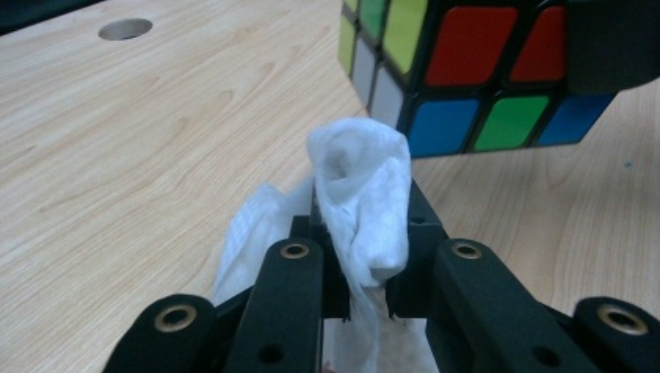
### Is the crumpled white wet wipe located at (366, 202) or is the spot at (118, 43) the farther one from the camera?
The spot at (118, 43) sits farther back.

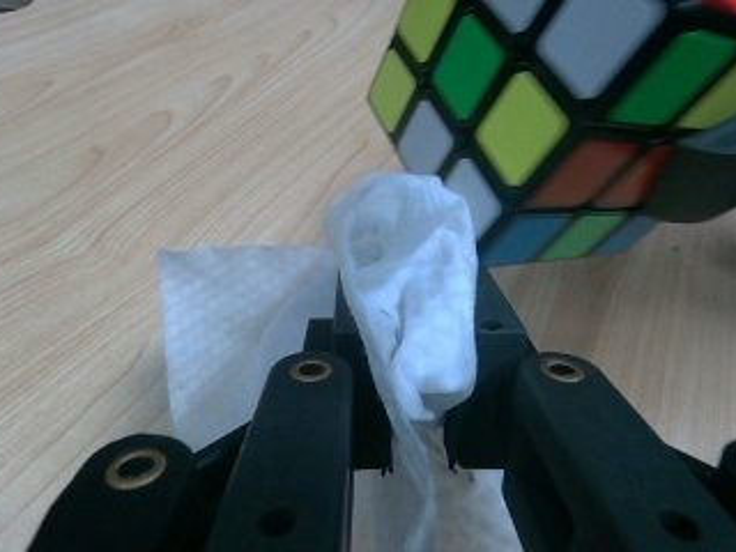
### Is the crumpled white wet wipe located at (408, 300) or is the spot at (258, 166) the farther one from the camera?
The spot at (258, 166) sits farther back.

